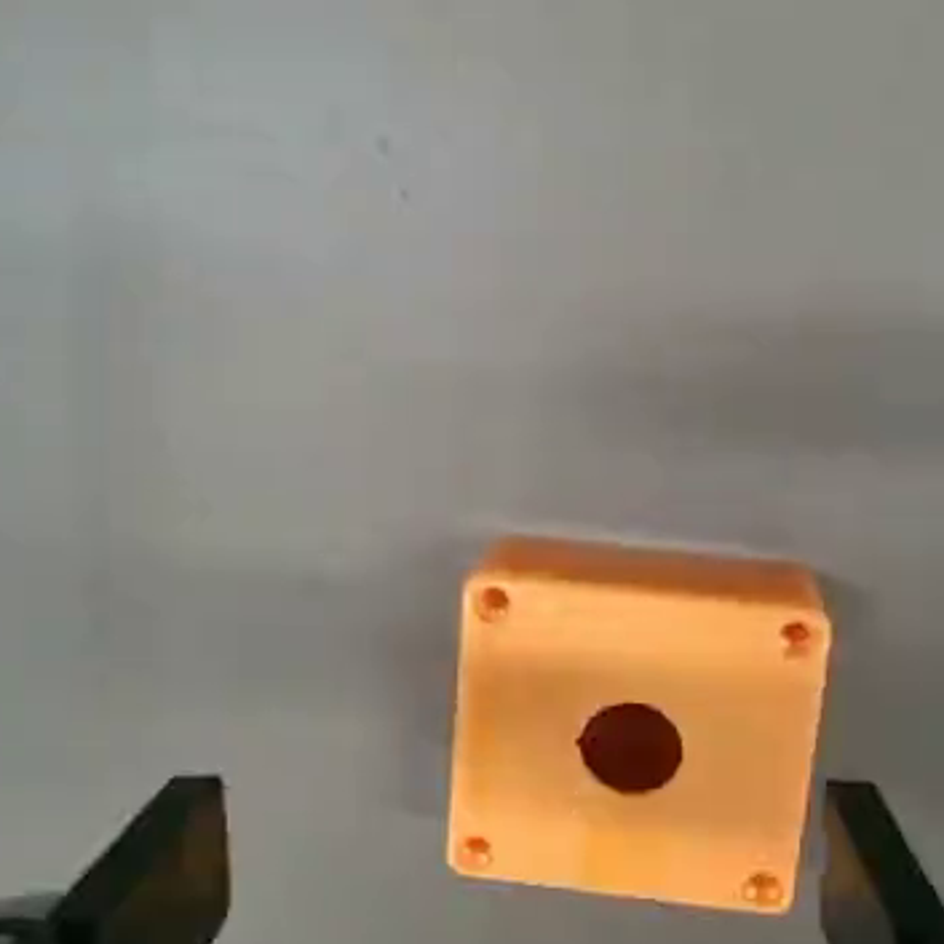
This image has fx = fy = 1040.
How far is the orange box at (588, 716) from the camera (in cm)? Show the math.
Physical size ≈ 7.6 cm
Endpoints: (457, 702), (813, 742)
Size in the image = √((813 − 457)² + (742 − 702)²) = 358 px
Depth = focal length × physical size ÷ size in the image = 1040 × 7.6 ÷ 358 = 22.1 cm
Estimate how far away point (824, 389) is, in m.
0.24
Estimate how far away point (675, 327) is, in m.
0.24
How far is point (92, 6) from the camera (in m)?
0.23
